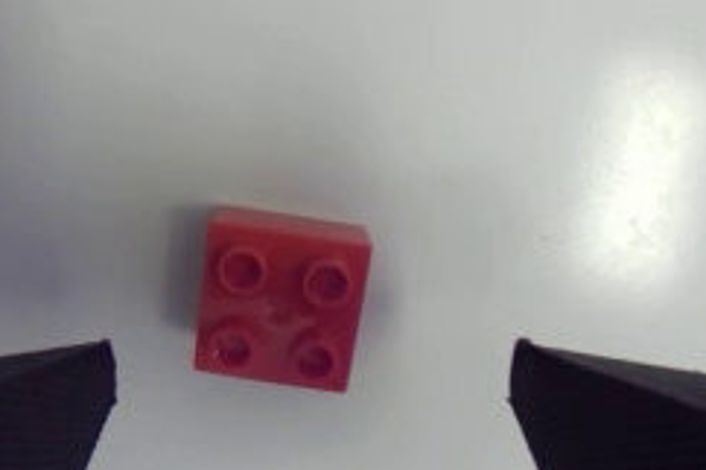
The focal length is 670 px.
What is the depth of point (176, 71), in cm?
13.9
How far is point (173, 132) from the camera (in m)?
0.140
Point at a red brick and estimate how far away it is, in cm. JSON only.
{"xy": [284, 293], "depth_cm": 12.6}
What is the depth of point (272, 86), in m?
0.139
